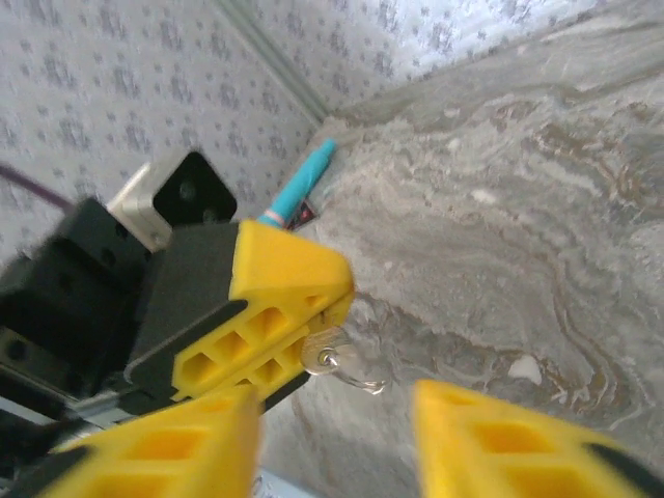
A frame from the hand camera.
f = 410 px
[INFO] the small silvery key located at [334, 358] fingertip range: 0.5 in
